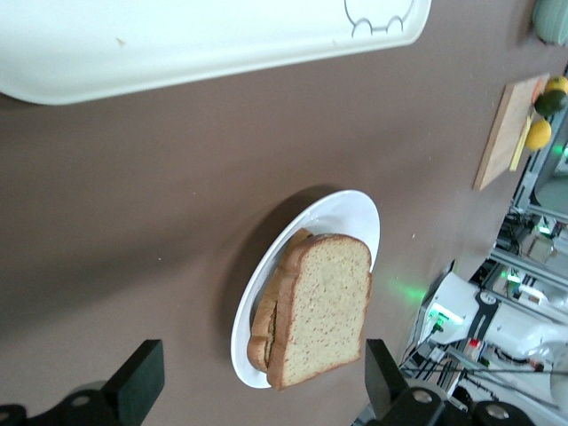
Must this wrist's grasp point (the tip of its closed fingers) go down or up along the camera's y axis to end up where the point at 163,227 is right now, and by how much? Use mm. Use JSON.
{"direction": "up", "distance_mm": 55}

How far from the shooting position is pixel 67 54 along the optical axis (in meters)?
0.156

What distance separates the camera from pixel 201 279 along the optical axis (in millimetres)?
270

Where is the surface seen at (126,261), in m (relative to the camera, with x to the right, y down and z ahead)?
(-0.102, 0.028, 0.217)

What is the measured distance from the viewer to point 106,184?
0.626 ft

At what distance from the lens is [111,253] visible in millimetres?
208

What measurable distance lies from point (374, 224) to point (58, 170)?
0.313m

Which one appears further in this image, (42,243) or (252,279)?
(252,279)

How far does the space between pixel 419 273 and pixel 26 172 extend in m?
0.721

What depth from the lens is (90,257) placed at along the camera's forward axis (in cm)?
20.0

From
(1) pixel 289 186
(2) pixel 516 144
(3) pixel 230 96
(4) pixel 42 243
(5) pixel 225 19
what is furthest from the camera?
(2) pixel 516 144

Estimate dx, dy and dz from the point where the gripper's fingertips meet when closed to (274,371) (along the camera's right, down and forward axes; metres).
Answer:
(-0.001, 0.076, 0.143)

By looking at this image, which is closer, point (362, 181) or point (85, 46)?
point (85, 46)

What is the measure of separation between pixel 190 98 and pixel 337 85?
0.490ft

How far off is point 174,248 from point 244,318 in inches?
3.54

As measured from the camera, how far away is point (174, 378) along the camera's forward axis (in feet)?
0.949

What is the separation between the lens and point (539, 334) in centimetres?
79.1

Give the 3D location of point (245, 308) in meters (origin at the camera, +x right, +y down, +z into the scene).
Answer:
(-0.034, 0.075, 0.281)

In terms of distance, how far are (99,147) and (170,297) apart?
0.122m

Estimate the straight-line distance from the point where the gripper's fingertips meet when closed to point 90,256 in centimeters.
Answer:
11.7

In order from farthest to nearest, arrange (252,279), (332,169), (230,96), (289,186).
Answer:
(332,169)
(289,186)
(252,279)
(230,96)

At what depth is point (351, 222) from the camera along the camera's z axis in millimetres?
373

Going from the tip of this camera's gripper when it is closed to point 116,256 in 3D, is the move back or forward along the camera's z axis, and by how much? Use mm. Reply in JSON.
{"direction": "forward", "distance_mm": 47}

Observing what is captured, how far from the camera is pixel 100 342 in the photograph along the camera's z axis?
0.225 metres

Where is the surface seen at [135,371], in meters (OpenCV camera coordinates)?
(-0.055, 0.056, 0.123)

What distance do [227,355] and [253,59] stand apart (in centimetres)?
26.4
